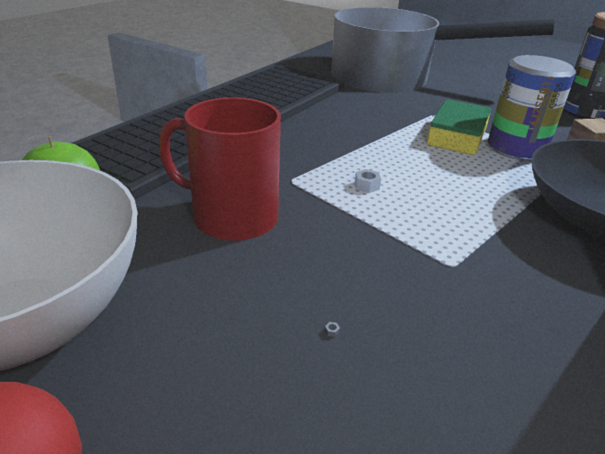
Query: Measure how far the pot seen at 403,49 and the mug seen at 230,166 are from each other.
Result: 0.470 m
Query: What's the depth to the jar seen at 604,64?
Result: 0.710 m
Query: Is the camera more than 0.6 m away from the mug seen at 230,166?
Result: no
